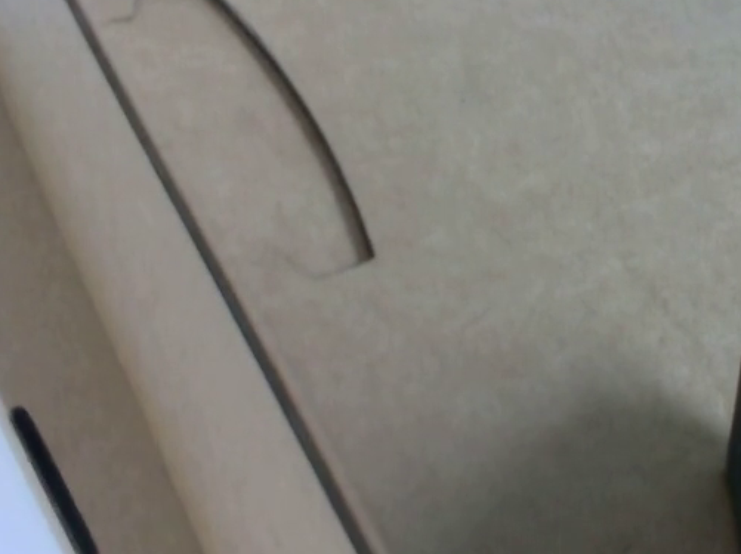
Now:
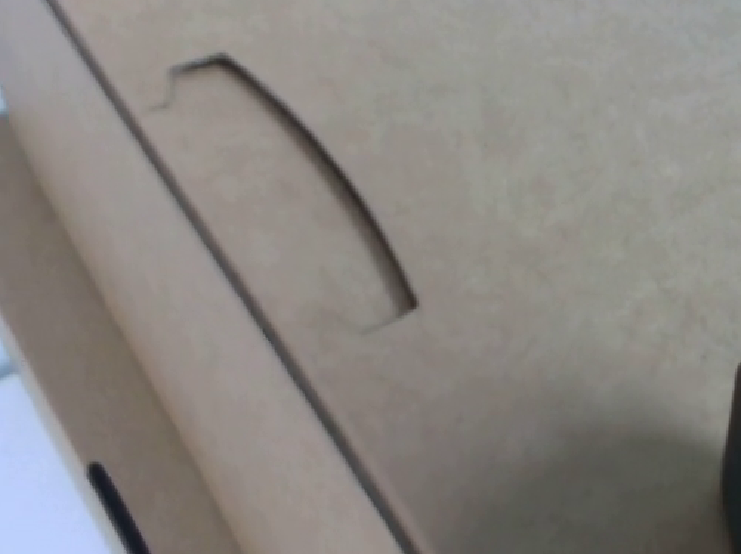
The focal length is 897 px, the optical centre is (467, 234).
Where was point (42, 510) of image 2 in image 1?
out of view
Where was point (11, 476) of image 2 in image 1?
out of view
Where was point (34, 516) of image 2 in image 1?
out of view
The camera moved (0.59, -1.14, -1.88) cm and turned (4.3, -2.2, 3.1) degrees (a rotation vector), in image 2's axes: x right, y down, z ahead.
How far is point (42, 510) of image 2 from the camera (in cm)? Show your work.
Same point in image 1: out of view, so can't triangulate
Depth by eye ≈ 41.4 cm
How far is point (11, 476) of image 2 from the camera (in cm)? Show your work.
Same point in image 1: out of view, so can't triangulate
Depth by eye ≈ 42.2 cm
